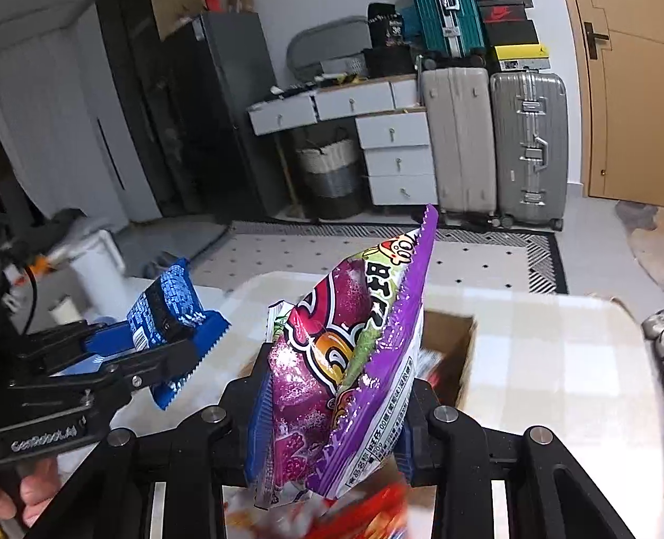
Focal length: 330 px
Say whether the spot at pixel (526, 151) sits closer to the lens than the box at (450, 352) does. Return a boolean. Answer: False
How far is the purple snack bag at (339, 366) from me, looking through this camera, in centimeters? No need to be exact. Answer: Around 10 cm.
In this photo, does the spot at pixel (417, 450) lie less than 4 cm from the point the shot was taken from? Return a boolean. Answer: False
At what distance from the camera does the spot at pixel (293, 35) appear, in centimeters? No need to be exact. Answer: Around 187 cm.
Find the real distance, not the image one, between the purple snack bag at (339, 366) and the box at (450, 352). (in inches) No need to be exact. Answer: Around 11 in.
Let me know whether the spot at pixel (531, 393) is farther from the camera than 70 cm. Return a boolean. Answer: False
